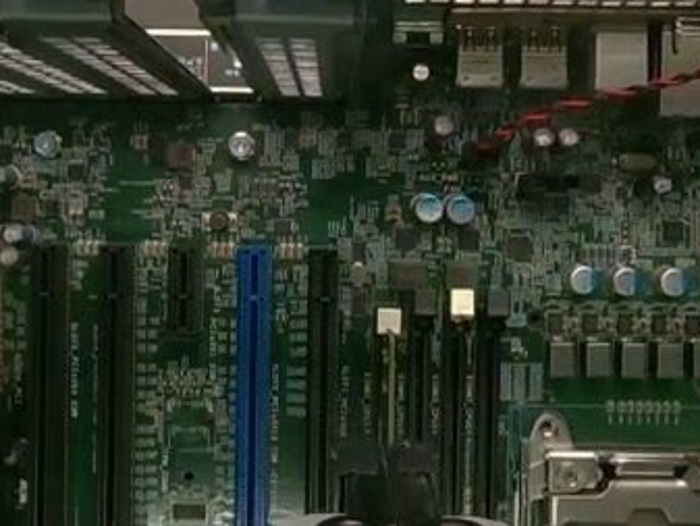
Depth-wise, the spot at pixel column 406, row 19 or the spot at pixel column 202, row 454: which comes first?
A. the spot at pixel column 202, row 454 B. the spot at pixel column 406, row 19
B
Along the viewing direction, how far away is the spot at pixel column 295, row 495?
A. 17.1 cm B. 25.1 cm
B
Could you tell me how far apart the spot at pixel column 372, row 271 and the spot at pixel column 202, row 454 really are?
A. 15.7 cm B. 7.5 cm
B
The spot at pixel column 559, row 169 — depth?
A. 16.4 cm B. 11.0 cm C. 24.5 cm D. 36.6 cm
C
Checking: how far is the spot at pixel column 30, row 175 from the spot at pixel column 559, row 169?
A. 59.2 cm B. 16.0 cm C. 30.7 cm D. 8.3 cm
B
